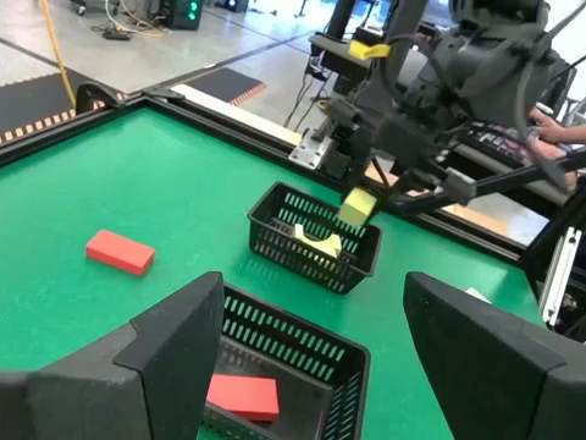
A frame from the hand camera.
From the camera's point of view, which is nearer: pixel (x=520, y=157) or pixel (x=403, y=275)?
pixel (x=403, y=275)
What's the spatial distance between pixel (x=272, y=301) and pixel (x=488, y=317)?
38.2 cm
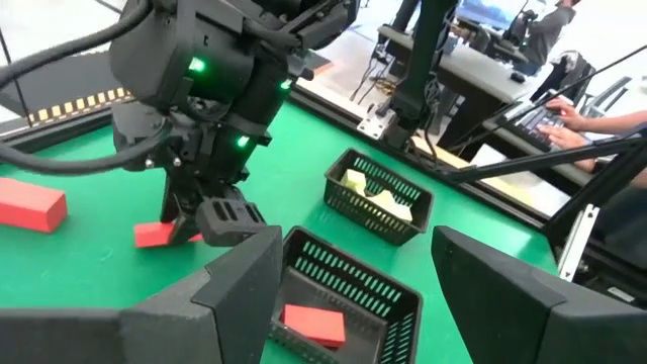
From the camera's point of view, which is nearer: pixel (x=397, y=288) or pixel (x=604, y=84)?
pixel (x=397, y=288)
What's the spatial distance between pixel (x=494, y=194) and pixel (x=481, y=303)?
73.4 cm
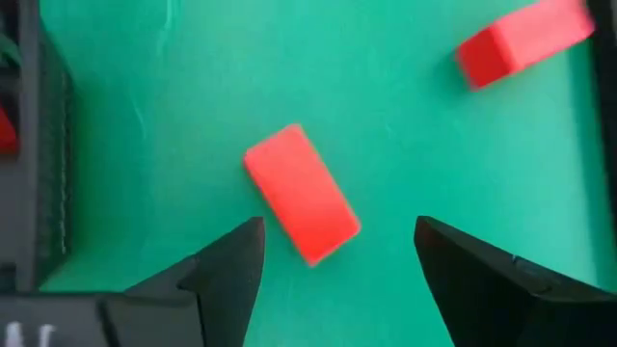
From the camera's point of view, which is nearer: pixel (x=527, y=277) or pixel (x=583, y=88)?
pixel (x=527, y=277)
What's the spatial distance between pixel (x=583, y=88) and pixel (x=281, y=167)?
20.8 cm
